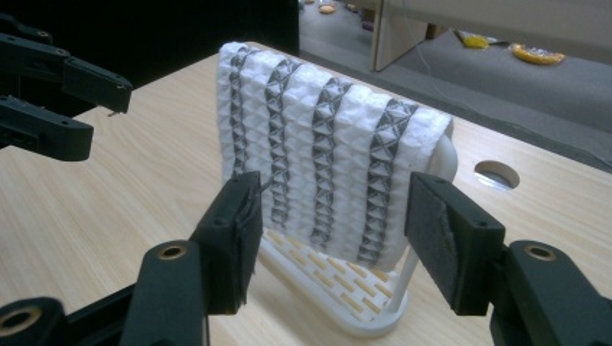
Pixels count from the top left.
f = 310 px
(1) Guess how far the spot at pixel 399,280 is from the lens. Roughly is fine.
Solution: 215 millimetres
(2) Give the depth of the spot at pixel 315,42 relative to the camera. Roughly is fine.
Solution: 2090 millimetres
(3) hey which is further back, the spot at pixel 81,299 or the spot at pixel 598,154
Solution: the spot at pixel 598,154
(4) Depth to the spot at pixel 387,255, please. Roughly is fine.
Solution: 189 millimetres
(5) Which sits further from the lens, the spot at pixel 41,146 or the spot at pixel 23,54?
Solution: the spot at pixel 23,54
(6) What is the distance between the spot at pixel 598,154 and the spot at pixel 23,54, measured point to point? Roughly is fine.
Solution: 1705 millimetres
